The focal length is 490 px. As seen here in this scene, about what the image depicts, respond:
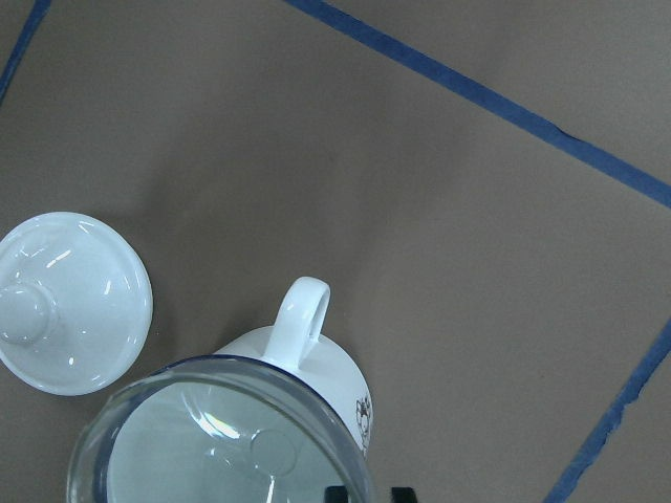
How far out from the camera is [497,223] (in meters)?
0.25

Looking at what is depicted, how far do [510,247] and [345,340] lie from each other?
100mm

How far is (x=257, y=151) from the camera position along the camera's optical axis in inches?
10.57

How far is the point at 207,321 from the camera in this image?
278mm

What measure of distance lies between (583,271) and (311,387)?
15.3 centimetres

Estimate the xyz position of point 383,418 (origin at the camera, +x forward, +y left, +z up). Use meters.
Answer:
(0.266, -0.026, -0.090)

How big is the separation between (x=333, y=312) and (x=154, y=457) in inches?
4.41

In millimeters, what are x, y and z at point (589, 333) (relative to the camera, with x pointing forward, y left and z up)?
(248, -129, -40)

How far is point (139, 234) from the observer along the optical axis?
282 mm

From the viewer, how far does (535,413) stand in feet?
0.83

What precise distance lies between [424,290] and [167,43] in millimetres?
198

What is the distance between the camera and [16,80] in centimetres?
28.8

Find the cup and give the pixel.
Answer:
(316, 362)

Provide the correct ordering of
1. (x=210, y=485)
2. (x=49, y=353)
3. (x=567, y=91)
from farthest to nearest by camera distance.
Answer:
(x=49, y=353), (x=567, y=91), (x=210, y=485)

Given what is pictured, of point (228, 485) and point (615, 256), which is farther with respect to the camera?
point (615, 256)

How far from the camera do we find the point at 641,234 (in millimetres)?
242

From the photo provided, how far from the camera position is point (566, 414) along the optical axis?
0.25 m

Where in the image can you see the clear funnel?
(211, 441)

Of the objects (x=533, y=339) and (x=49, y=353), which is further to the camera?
(x=49, y=353)
